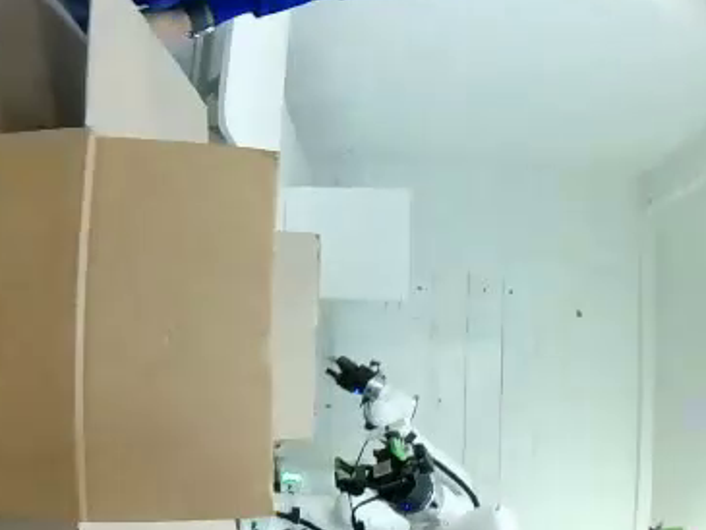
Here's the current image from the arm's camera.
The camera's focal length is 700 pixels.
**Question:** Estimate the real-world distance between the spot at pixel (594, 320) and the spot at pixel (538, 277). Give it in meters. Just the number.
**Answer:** 0.352

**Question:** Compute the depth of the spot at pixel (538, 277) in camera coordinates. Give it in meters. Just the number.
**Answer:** 3.340

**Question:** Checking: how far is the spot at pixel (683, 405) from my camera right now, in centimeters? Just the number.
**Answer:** 281.2

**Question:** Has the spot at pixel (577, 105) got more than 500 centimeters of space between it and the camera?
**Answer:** Nope

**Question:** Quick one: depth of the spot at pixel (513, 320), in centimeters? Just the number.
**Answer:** 332.1

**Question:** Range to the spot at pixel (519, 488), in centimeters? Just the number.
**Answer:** 320.3

